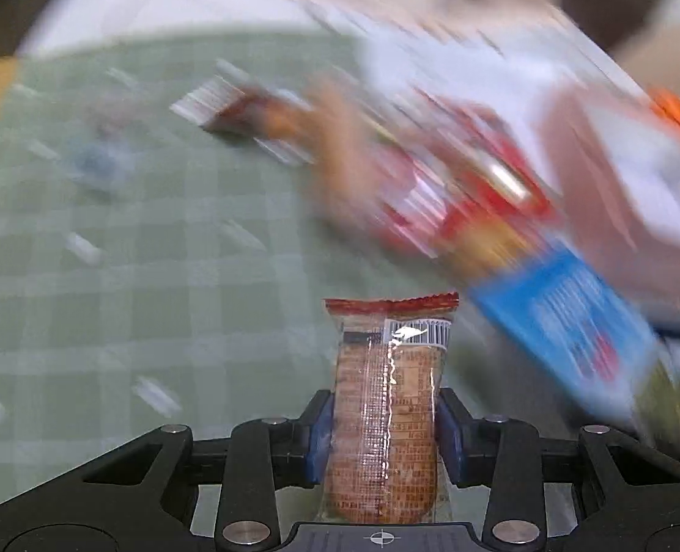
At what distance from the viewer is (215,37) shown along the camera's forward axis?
1.233ft

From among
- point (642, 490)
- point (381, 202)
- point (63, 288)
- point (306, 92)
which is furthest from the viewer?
point (306, 92)

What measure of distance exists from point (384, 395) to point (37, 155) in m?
0.30

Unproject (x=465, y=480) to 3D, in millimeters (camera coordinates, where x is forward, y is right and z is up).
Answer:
(95, 28, -47)

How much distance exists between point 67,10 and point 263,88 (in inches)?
12.96

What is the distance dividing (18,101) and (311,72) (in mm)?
269

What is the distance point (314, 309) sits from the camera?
0.809ft

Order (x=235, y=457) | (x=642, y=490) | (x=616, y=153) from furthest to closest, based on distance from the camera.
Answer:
(x=616, y=153)
(x=235, y=457)
(x=642, y=490)

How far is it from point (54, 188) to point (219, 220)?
0.401ft

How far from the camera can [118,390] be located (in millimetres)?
199

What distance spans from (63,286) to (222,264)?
0.10 m

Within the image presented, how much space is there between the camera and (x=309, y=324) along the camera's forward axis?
0.24 metres

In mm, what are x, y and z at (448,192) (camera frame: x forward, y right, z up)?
(284, 69, 54)

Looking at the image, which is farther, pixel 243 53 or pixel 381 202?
pixel 243 53

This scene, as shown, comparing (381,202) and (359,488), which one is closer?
(359,488)

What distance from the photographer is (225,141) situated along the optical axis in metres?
0.31

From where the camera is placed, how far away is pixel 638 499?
55 millimetres

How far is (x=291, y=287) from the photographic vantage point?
252 millimetres

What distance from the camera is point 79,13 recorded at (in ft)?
1.35

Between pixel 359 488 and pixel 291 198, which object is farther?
pixel 291 198

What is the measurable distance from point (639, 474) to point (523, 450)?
0.082ft

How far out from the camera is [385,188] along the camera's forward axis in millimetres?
276

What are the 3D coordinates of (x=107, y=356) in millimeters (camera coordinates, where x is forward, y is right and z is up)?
(208, -118, -39)
